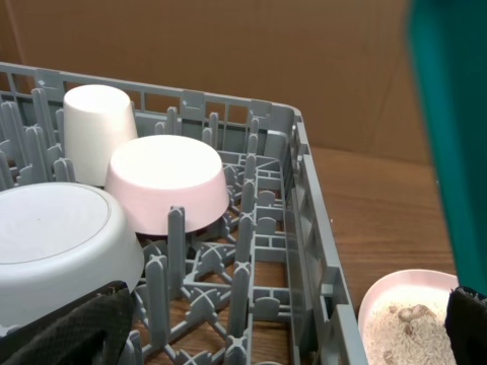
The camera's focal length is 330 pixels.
Considering only straight-line distance, is the bowl at (52, 244) more than 10 centimeters from the gripper's fingertips? -> Yes
Is the white cup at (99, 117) currently left of the gripper? -> Yes
In this photo, would you say the bowl at (52, 244) is down or up from the white cup? -> Down
What is the depth of the white cup relative to the bowl at (52, 244), as seen from the camera: farther or closer? -> Farther
